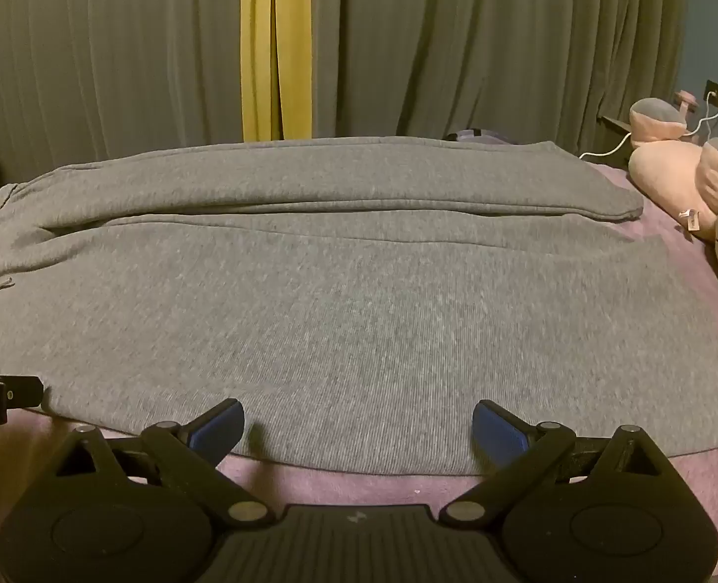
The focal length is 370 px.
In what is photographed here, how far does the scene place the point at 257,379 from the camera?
188 mm

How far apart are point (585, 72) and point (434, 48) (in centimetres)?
57.8

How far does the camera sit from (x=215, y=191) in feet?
0.955

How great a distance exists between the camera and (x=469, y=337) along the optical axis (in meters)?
0.211

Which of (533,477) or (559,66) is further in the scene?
(559,66)

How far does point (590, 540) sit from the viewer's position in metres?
0.041

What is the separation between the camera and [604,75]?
38.87 inches

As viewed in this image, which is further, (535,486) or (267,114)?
(267,114)

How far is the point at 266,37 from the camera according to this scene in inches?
35.99

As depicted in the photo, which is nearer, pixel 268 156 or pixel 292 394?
pixel 292 394

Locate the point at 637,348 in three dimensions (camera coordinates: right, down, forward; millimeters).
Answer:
(194, 37, 203)

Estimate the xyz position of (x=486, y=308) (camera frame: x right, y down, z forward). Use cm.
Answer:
(8.1, 1.0, 22.6)

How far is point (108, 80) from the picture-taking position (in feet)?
2.808

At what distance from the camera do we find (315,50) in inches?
36.89

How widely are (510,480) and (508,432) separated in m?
0.037

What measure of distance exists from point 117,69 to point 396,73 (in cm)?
90.0

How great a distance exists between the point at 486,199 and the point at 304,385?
0.221 m

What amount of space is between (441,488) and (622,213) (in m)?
0.350

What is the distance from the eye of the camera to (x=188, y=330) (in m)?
0.209

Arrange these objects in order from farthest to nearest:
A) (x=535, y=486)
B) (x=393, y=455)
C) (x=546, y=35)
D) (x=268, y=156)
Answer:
(x=546, y=35)
(x=268, y=156)
(x=393, y=455)
(x=535, y=486)

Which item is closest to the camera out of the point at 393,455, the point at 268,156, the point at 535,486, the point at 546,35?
the point at 535,486

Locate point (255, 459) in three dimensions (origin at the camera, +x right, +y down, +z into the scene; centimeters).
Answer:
(-5.0, 8.0, 16.0)
